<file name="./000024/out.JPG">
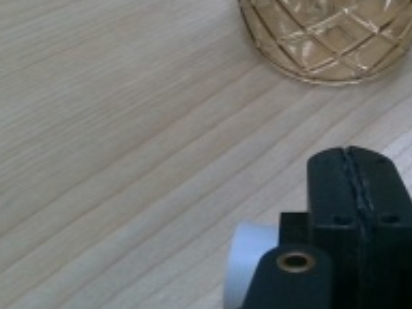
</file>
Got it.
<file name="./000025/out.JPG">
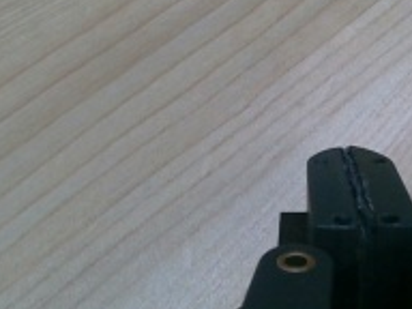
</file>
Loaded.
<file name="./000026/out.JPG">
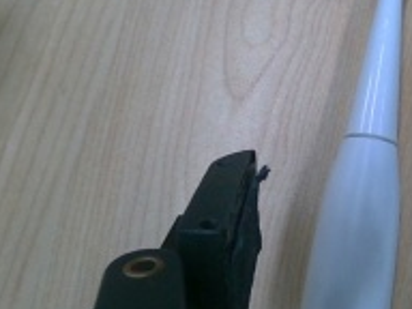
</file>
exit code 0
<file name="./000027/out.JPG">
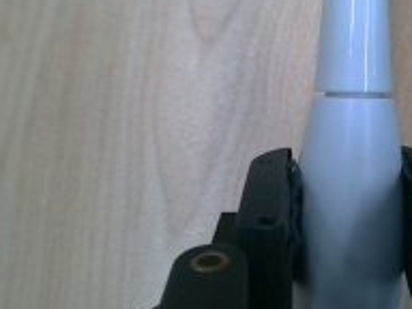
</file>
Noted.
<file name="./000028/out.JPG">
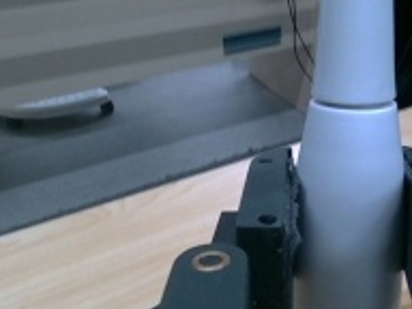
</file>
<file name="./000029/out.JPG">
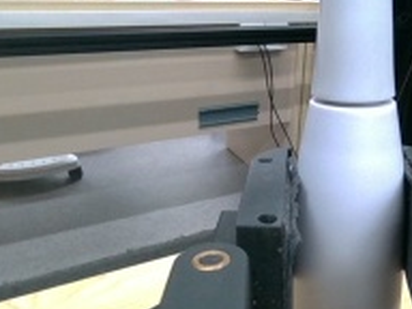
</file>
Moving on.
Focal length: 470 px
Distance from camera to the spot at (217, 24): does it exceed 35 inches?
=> yes
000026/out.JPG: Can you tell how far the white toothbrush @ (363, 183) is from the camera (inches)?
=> 4.8
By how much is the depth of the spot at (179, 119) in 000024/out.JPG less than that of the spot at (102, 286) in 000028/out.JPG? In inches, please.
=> 9.1
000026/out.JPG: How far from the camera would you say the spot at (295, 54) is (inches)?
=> 6.1
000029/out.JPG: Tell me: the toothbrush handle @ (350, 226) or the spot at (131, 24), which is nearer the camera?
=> toothbrush handle @ (350, 226)
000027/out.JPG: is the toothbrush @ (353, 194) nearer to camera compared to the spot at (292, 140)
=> yes
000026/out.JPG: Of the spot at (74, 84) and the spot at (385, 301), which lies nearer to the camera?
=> spot at (385, 301)
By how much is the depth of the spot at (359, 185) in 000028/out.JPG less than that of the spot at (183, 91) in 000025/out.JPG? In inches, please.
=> 2.4
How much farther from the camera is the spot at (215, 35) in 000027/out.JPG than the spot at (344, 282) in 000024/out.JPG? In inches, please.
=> 2.5
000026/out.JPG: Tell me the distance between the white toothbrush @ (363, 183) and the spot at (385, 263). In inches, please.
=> 0.9
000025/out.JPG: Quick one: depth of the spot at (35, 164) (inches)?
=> 5.7
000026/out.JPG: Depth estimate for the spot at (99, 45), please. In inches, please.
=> 6.7
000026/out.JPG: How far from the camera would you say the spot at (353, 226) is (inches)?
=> 4.7
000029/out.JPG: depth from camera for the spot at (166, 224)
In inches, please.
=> 61.9
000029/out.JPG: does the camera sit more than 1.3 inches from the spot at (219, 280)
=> yes
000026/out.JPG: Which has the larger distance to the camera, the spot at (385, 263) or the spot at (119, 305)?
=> spot at (385, 263)
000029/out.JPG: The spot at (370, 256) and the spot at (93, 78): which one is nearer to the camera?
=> spot at (370, 256)
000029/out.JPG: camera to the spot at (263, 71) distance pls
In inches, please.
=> 59.0
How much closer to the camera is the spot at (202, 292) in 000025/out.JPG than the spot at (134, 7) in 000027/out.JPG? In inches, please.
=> 0.9
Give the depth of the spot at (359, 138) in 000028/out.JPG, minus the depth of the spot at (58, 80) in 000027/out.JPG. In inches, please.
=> -2.5
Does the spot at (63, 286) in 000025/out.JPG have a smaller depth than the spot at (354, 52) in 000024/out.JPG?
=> yes
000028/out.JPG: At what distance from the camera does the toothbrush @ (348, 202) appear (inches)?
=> 3.4
